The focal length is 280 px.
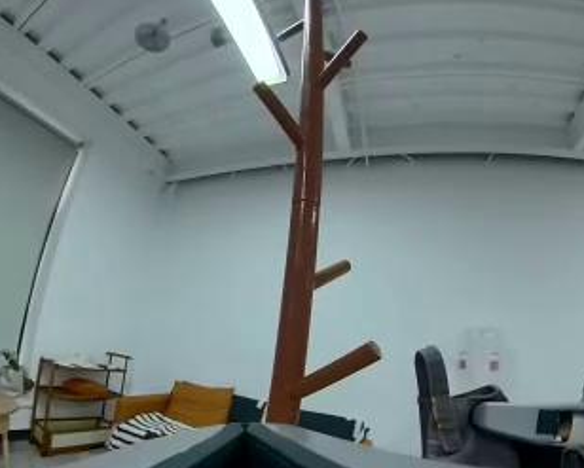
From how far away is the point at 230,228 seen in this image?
102.54 inches

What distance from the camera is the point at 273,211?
2556mm

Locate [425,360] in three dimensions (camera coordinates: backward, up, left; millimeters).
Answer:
(-218, -101, -115)

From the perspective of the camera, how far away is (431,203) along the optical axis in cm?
219.2

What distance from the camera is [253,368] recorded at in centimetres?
201.2

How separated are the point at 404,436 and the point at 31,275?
2968mm

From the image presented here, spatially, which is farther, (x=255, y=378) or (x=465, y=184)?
(x=465, y=184)

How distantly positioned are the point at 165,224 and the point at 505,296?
9.995ft

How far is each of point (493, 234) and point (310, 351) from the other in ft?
5.249

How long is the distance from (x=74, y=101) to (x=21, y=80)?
1.500ft

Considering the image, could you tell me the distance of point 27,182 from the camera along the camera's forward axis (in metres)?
1.681

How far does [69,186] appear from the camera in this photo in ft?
6.485

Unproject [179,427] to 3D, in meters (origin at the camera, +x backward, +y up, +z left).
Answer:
(-1.624, -1.366, 0.773)

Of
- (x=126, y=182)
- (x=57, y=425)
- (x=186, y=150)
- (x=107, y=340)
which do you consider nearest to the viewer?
(x=57, y=425)

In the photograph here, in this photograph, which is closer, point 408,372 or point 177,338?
point 408,372

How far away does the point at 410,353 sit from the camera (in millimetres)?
1775

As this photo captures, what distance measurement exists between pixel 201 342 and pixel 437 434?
2.336m

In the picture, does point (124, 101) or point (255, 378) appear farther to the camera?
point (124, 101)

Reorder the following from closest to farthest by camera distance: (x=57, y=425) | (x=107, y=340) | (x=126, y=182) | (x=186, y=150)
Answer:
(x=57, y=425)
(x=107, y=340)
(x=126, y=182)
(x=186, y=150)

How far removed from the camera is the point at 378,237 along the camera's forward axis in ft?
7.194

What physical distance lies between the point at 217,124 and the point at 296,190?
2.416 meters

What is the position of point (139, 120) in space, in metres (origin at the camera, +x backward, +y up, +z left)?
(-2.384, 1.104, 1.356)

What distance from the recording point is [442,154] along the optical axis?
92.28 inches
